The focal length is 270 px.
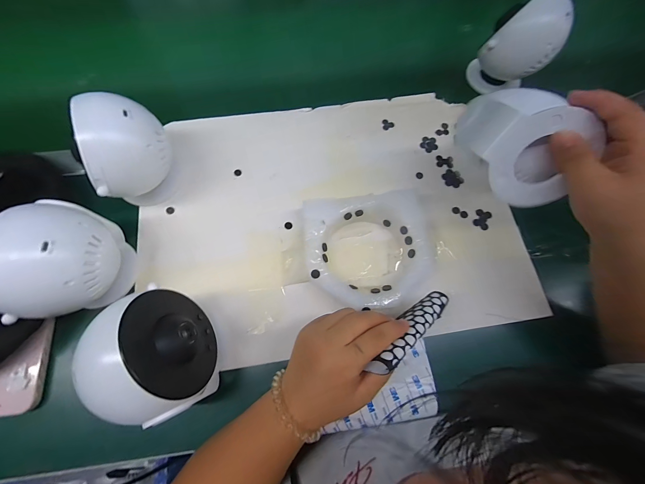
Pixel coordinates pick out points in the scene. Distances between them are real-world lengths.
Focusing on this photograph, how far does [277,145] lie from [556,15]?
0.394 m

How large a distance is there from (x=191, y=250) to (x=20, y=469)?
0.276m

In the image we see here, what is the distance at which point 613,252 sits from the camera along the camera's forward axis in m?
0.239

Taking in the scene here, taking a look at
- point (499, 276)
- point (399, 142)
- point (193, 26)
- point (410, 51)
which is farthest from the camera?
point (193, 26)

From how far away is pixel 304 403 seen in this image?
21.9 centimetres

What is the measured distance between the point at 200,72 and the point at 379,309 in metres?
1.130

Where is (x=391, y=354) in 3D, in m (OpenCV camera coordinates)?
(0.054, 0.089, 0.216)

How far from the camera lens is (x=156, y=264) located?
33.8 centimetres

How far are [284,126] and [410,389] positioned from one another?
1.243 feet

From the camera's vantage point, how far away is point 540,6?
345 mm

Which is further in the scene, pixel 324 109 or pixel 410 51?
pixel 410 51

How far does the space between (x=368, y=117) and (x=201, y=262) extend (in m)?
0.319

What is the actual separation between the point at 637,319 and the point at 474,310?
13.6 cm

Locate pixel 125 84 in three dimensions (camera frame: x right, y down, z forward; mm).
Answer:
(-689, -553, 962)

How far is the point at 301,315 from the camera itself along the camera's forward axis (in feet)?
1.075

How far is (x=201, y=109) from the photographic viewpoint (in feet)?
3.516

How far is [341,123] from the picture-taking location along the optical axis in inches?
16.40

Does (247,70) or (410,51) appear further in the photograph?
(247,70)

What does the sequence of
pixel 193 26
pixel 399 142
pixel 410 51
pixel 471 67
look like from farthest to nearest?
pixel 193 26, pixel 410 51, pixel 471 67, pixel 399 142

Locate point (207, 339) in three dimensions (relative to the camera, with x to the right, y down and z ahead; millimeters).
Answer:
(-115, 98, 274)

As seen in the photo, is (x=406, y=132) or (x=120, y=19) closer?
(x=406, y=132)

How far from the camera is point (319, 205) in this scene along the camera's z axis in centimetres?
33.6

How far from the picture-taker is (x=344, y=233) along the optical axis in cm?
36.1
